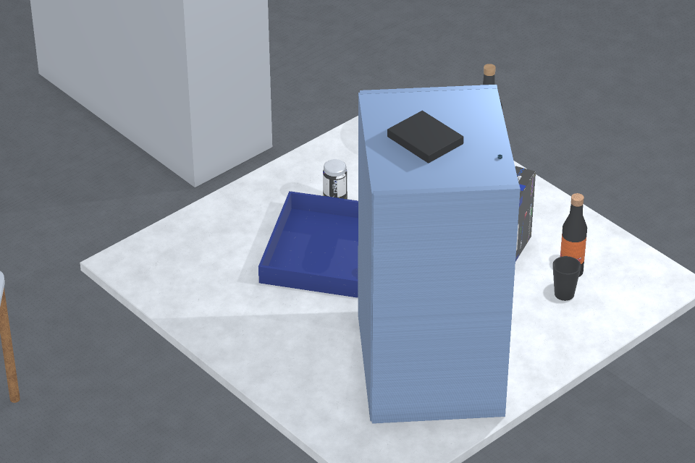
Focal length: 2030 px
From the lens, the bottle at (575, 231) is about 16.1 ft away.
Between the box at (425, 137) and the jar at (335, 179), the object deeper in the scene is the jar.
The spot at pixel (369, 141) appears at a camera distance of 14.2 ft.
